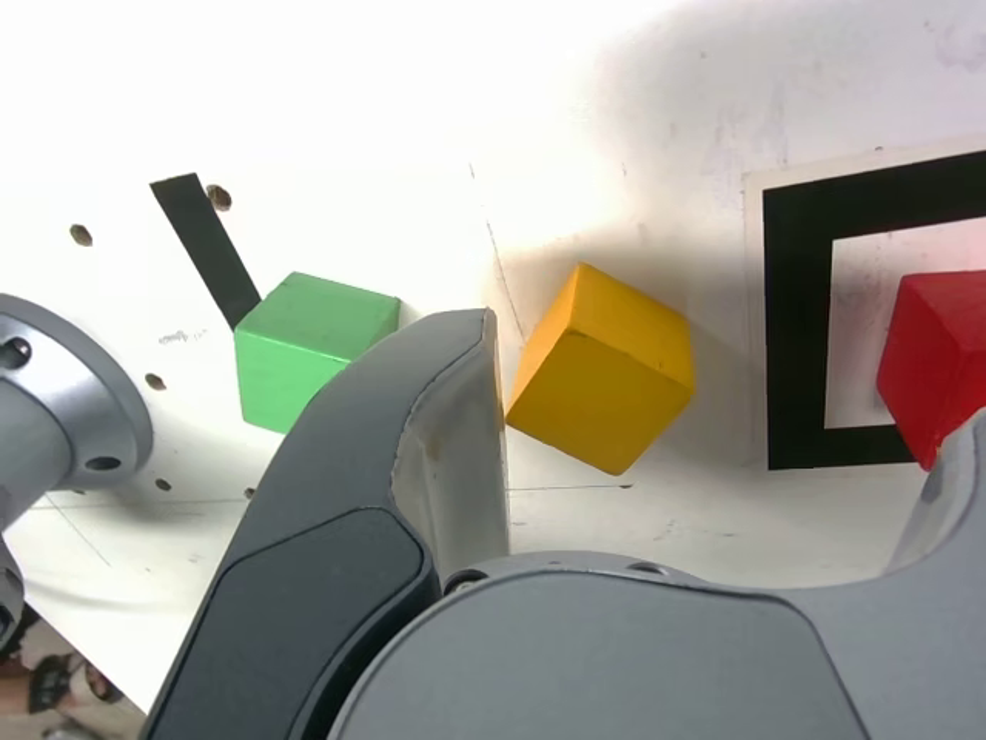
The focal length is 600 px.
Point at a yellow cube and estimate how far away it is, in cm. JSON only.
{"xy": [600, 389], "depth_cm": 16.5}
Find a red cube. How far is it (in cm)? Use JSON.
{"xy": [943, 383], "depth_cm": 15.1}
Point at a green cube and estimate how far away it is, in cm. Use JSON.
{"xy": [304, 344], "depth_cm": 17.9}
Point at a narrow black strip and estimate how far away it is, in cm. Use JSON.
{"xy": [204, 248], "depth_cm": 21.3}
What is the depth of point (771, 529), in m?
0.238
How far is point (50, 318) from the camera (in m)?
0.243
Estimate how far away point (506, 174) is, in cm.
17.7
